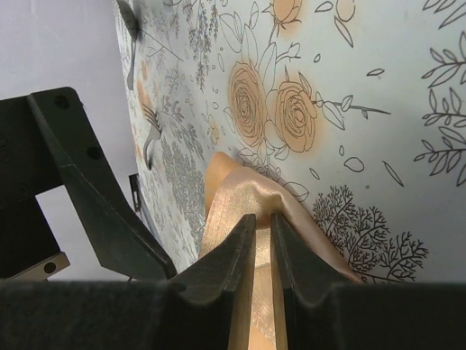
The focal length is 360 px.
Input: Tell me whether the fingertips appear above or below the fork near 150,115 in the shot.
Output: below
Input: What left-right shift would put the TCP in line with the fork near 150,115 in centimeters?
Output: left by 12.1
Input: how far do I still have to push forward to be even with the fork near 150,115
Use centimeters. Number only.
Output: 20.6
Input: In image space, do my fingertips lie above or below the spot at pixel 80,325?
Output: above
